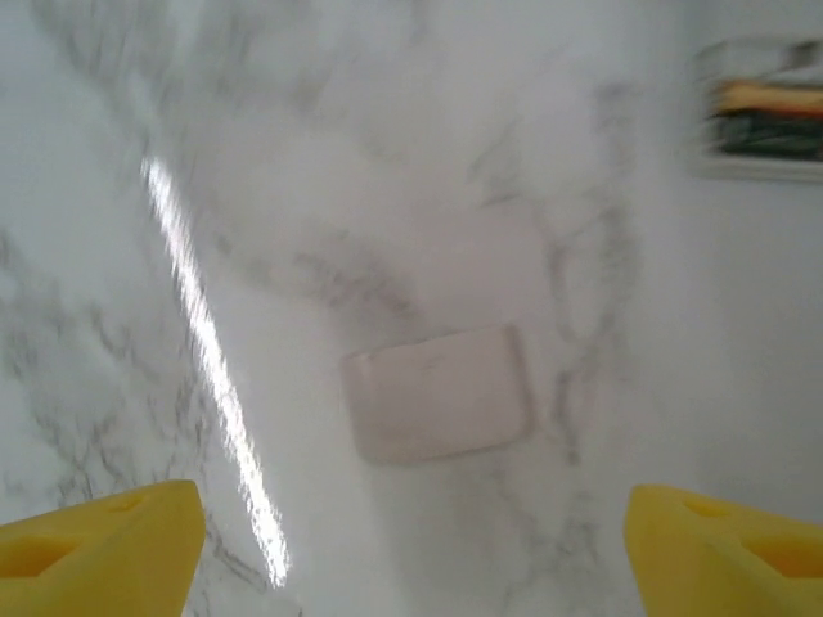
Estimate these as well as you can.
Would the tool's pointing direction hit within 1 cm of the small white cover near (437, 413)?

No

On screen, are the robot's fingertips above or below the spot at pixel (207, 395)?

Below

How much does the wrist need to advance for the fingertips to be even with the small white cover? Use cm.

6.6 cm

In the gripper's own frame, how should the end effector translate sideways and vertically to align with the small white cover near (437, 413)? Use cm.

0.7 cm right / 2.7 cm down

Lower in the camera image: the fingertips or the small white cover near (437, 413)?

The fingertips

